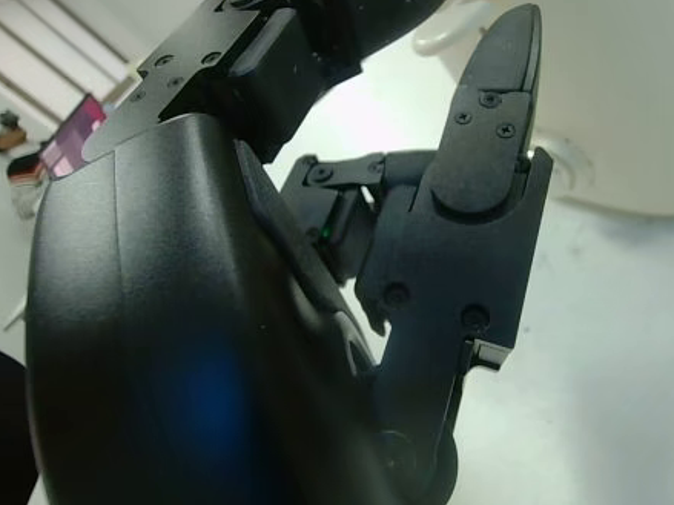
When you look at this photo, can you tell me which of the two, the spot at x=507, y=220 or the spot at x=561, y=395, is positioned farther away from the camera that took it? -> The spot at x=561, y=395.
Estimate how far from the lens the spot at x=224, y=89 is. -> 8.9 cm.
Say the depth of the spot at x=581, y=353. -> 16.4 cm.
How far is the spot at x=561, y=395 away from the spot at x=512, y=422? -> 2.1 cm.
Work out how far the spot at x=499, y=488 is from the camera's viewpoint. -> 15.8 cm.
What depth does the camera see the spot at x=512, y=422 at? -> 16.8 cm.
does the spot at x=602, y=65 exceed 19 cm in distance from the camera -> No.
